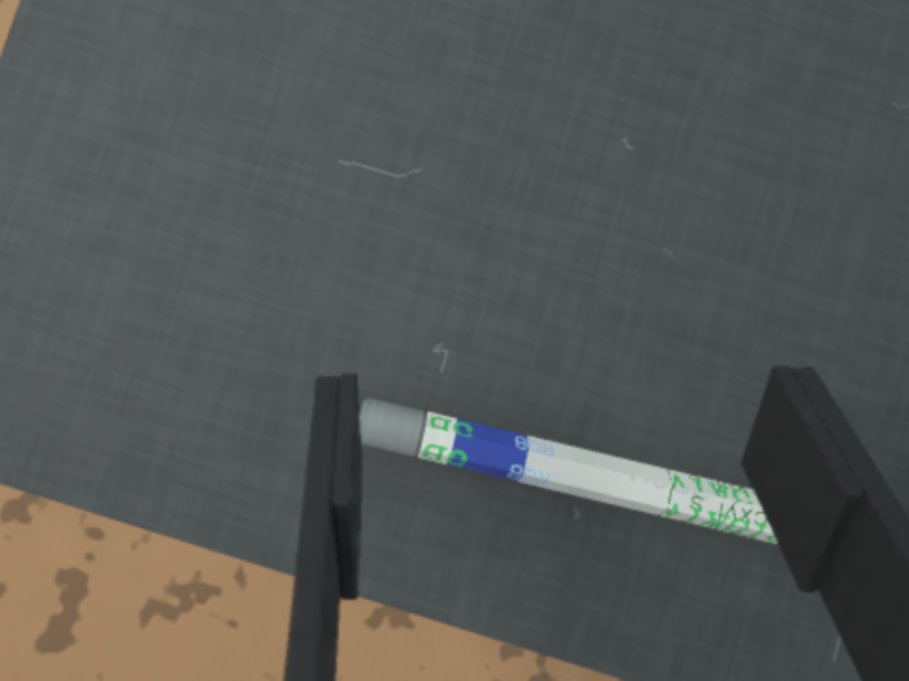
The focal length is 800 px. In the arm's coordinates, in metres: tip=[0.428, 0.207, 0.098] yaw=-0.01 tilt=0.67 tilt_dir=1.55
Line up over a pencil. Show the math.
Pencil: at (590, 475)
Going straight down, the gripper lands at: (502, 377)
Gap right in the picture ≈ 0.017 m
Gap up in the picture ≈ -0.021 m
Picture right, in the arm's axes = (cos(yaw), sin(yaw)) = (cos(-0.01), sin(-0.01)) = (1.000, -0.010)
Picture up, in the arm's axes = (-sin(yaw), cos(yaw)) = (0.010, 1.000)
Move = gap right * picture right + gap up * picture up = 0.017 * (1.000, -0.010) + (-0.021) * (0.010, 1.000) = (0.017, -0.021) m
Target = tip + move = (0.428, 0.207) + (0.017, -0.021) = (0.445, 0.186) m
Length of the move = sqrt(0.017^2 + (-0.021)^2) = 0.027 m
Already lined up (within 0.02 m)? 0.027 >= 0.02, so no
